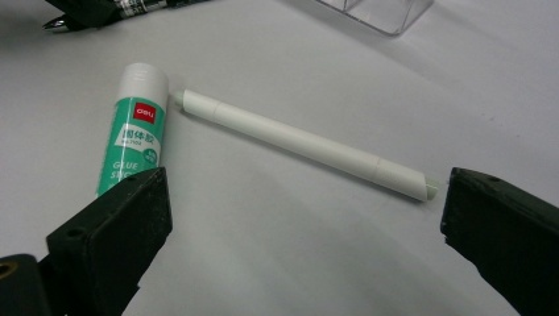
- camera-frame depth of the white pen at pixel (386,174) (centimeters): 13.7
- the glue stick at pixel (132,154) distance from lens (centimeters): 13.0
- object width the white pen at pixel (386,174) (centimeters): 1.2
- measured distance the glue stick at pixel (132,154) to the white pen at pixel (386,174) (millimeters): 119
